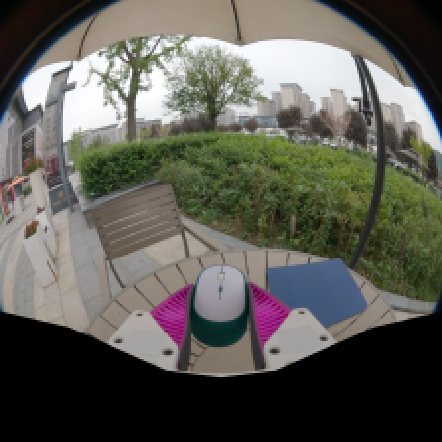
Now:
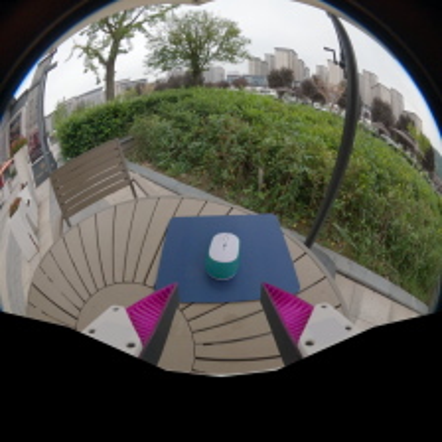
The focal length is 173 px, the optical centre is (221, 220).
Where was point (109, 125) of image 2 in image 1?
[135, 166]
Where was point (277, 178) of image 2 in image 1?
[308, 224]
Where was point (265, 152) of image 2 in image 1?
[296, 200]
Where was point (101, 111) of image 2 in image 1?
[127, 150]
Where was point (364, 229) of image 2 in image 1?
[384, 259]
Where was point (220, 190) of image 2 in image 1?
[253, 237]
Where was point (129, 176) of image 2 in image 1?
[180, 224]
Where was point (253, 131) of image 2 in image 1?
[282, 179]
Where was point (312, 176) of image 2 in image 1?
[343, 219]
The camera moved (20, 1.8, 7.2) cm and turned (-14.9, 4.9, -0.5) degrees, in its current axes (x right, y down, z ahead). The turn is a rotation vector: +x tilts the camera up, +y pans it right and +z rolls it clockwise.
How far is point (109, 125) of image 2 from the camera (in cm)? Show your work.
In image 1: (135, 166)
Lens distortion: too large to triangulate
Depth by eye ≈ 220.4 cm
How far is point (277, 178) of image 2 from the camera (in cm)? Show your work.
In image 1: (308, 224)
Lens distortion: too large to triangulate
Depth by eye ≈ 137.8 cm
